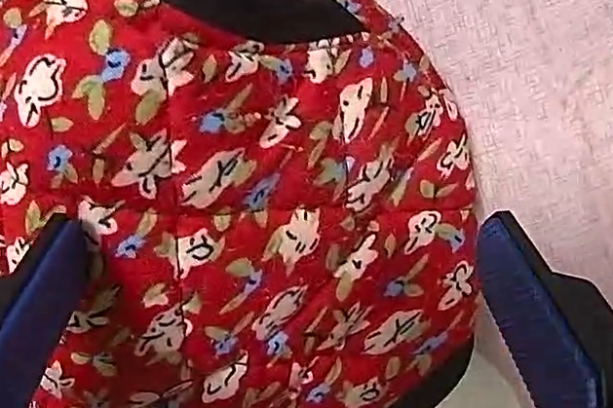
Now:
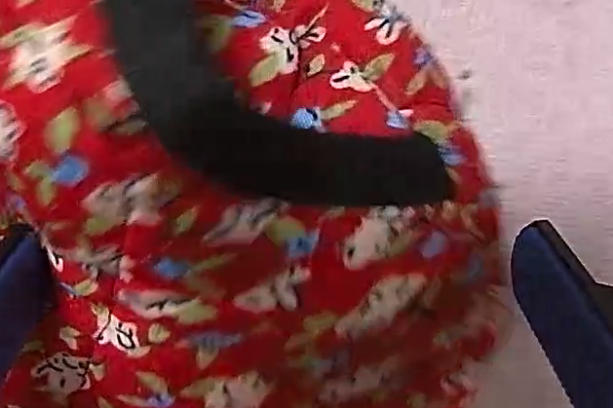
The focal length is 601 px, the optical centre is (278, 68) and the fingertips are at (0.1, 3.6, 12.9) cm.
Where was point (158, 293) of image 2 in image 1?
[211, 163]
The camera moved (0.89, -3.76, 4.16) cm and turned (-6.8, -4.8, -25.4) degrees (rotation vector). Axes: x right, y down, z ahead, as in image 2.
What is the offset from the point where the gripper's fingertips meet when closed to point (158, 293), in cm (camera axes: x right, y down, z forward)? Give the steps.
Match in image 1: (211, 163)
Lens distortion: significant, but it mostly cancels in the depth
Without the rotation = (211, 163) rotated by (6.8, 4.8, 25.4) degrees = (242, 66)
Parallax in y = 66 - 293 = -227 px
Pixels from centre = 66 - 68 = -2 px
Depth = (focal length * move down - pixels from centre * move ahead) / parallax = (601 * (-3.76) - (-2) * 4.16) / (-227) = (-2259.76 - (-8.32)) / (-227) = -2251.44 / (-227) = 9.9 cm
Right of the camera ≈ -2.1 cm
Down from the camera ≈ 4.0 cm
From the fingertips = (right, down, depth) - fingertips = (-2.1, 4.0, 9.9) - (0.1, 3.6, 12.9) = (-2.2, 0.4, -3.0) cm
Between the fingers? maybe
